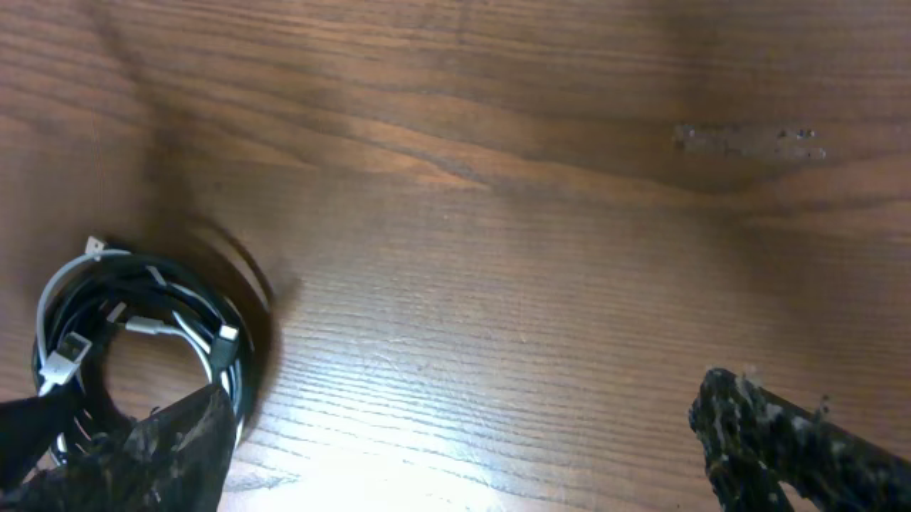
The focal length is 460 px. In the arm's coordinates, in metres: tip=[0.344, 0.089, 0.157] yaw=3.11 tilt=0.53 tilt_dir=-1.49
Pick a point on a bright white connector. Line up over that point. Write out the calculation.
Bright white connector: pixel (64, 360)
Where the gripper would land: (471, 344)
Gap right in the picture ≈ -0.220 m
Gap up in the picture ≈ -0.010 m
Picture right, in the arm's axes = (cos(yaw), sin(yaw)) = (cos(3.11), sin(3.11)) = (-1.000, 0.032)
Picture up, in the arm's axes = (-sin(yaw), cos(yaw)) = (-0.032, -1.000)
Move = gap right × picture right + gap up × picture up = -0.220 × (-1.000, 0.032) + (-0.010) × (-0.032, -1.000) = (0.220, 0.003) m
Goal = tip + move = (0.344, 0.089) + (0.220, 0.003) = (0.564, 0.092) m
Distance to move = √(0.220² + 0.003²) = 0.220 m
Lined up before moving (within 0.02 m)? 0.220 ≥ 0.02, so no
